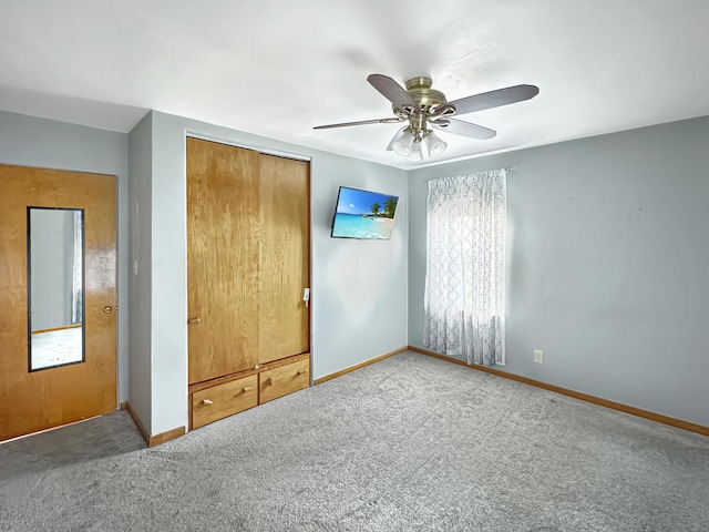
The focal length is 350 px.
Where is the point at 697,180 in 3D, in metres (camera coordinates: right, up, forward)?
(2.61, 0.65, 2.65)

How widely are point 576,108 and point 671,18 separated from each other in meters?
1.01

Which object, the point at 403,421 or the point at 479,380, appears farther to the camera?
the point at 479,380

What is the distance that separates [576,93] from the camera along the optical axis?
2.23 m

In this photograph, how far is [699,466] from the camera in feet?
7.50

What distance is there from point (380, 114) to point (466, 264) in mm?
2082

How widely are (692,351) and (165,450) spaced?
4011 millimetres

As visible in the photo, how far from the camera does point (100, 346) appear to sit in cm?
296

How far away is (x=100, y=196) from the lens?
2941 mm

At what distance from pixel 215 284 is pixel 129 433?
4.24 feet

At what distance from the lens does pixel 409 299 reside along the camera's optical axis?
15.4ft

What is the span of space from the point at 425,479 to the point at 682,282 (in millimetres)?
2507

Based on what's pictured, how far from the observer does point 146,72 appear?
1.95m

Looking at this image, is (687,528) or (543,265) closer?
(687,528)

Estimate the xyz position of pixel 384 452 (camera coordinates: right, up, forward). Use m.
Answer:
(0.21, -1.31, 2.44)

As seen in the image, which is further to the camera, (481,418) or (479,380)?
(479,380)

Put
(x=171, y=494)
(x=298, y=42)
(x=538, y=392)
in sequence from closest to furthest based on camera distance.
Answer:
(x=298, y=42) → (x=171, y=494) → (x=538, y=392)

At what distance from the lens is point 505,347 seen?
377 cm

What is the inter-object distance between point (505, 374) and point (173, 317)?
3.30 metres

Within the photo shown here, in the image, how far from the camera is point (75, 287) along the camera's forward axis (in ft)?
9.39

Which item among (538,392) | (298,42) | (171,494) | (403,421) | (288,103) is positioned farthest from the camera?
(538,392)

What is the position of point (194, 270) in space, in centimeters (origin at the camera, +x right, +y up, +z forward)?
(-128, -4, 279)

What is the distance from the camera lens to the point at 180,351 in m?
2.66
